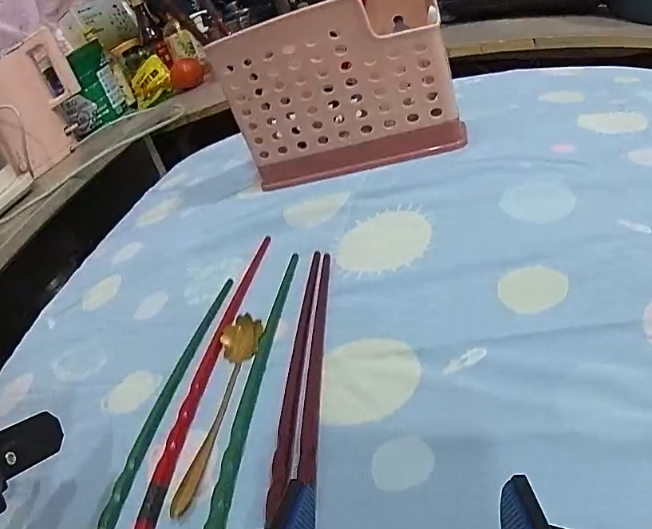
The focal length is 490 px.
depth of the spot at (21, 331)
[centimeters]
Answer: Somewhere near 66.6cm.
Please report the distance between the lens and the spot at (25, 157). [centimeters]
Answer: I'd estimate 73.9cm.
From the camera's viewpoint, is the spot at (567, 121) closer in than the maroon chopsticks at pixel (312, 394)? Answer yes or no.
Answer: no
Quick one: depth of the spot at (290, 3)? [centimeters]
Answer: The camera is 90.6cm from the spot at (290, 3).
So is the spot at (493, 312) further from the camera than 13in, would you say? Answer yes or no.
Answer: no
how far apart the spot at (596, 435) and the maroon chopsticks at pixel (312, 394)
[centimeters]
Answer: It comes to 12.3cm.
